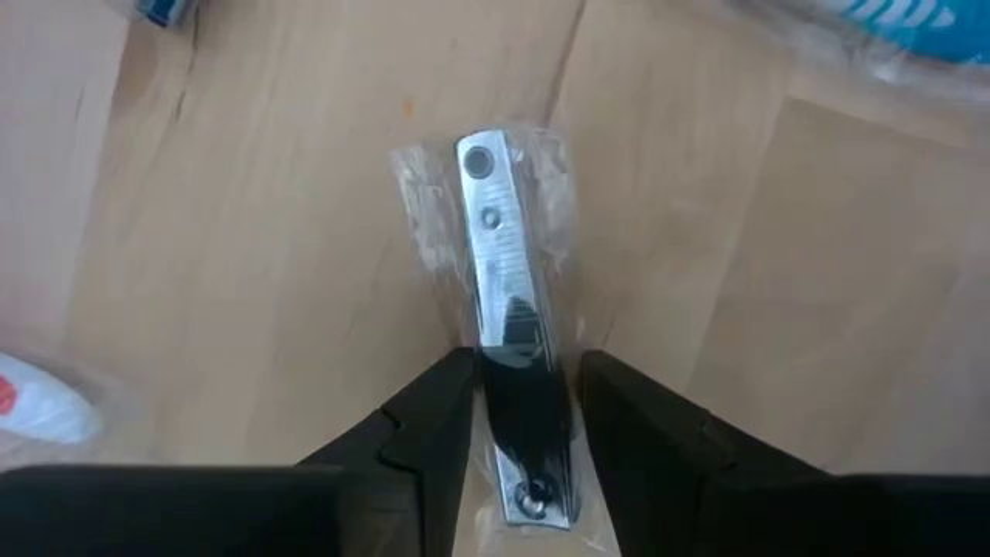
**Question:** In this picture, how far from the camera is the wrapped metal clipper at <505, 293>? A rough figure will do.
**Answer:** 4 inches

